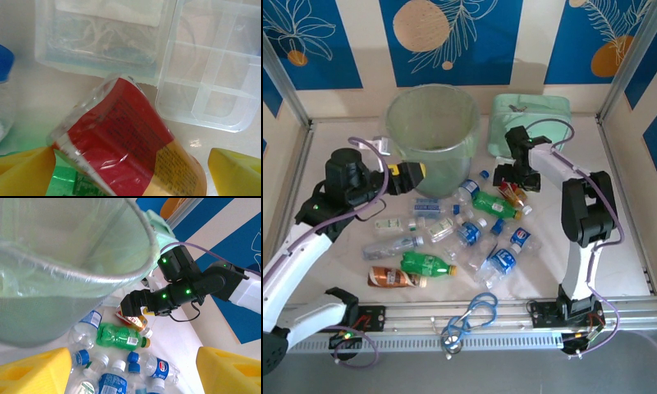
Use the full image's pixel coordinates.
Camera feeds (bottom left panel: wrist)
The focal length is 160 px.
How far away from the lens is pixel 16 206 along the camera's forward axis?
27.6 cm

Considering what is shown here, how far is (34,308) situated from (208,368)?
0.589ft

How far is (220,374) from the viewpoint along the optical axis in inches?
2.73

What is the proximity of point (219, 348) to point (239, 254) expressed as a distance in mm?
418

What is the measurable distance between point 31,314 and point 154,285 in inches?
11.74

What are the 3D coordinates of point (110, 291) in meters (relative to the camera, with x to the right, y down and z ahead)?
(-0.022, -0.004, 0.175)

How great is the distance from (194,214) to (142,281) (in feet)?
1.76

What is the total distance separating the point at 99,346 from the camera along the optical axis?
41.6 cm

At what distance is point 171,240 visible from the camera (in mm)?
487

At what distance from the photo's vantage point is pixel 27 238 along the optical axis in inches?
13.29

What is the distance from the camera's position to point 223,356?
77 mm

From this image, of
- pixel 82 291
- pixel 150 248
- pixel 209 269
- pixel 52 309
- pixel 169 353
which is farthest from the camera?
pixel 169 353

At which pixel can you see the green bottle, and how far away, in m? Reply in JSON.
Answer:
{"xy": [118, 337], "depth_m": 0.404}

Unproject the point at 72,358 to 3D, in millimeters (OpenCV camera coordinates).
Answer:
(-122, 132, 335)

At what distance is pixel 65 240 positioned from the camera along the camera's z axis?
1.203 ft

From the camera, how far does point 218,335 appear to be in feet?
2.38

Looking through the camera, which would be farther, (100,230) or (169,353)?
(169,353)

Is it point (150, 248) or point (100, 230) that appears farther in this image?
point (100, 230)
